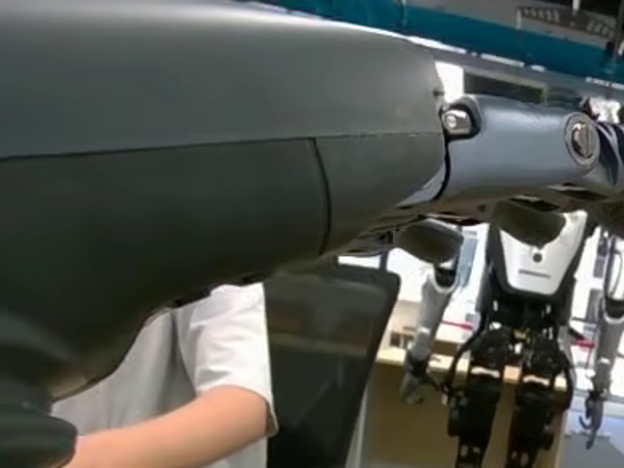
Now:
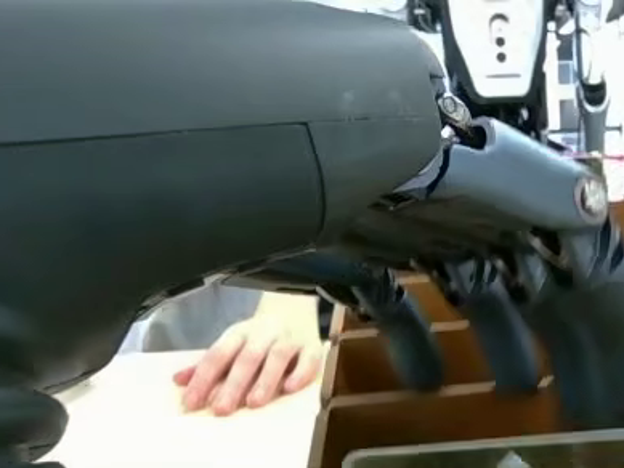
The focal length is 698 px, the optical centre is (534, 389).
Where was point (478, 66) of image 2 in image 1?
[514, 260]
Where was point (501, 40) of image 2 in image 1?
[539, 244]
